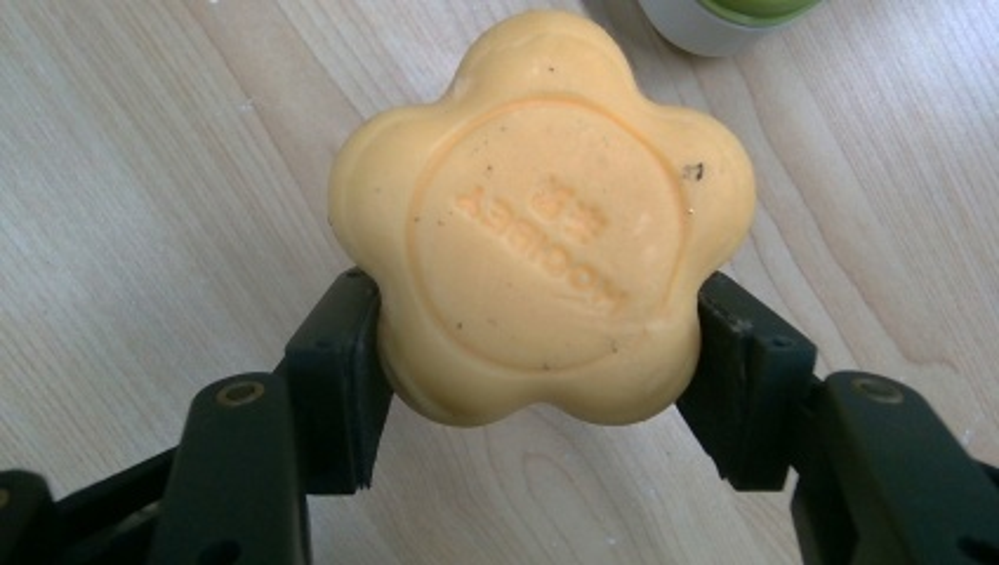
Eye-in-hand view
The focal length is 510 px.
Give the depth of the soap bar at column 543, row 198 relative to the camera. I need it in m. 0.068 m
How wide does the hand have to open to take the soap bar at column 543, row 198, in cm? 6.0 cm
